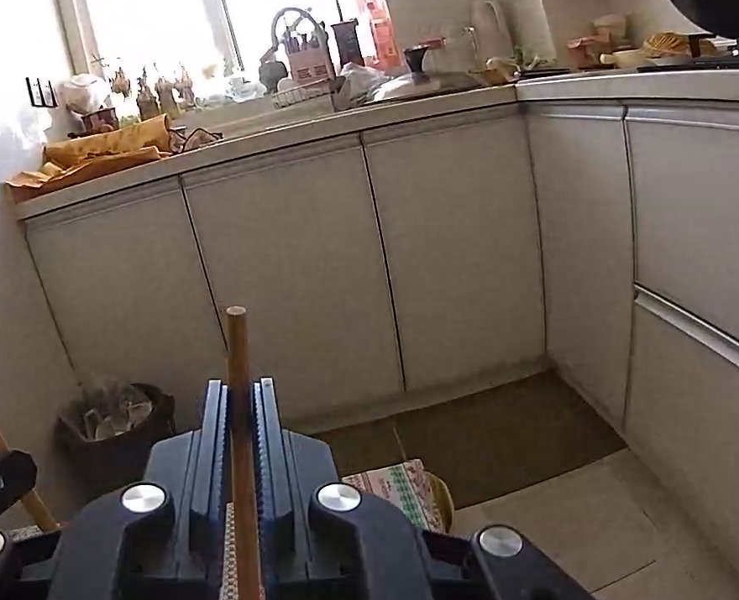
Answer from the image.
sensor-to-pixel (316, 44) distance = 142 cm
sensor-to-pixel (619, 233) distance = 88 cm
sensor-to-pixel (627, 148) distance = 78 cm
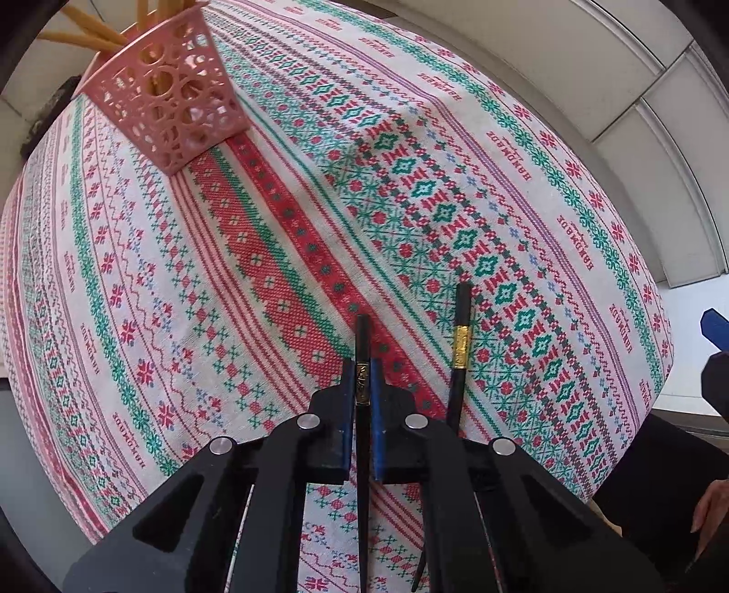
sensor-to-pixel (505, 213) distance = 13 cm
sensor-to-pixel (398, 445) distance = 7 cm
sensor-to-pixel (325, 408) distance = 8 cm
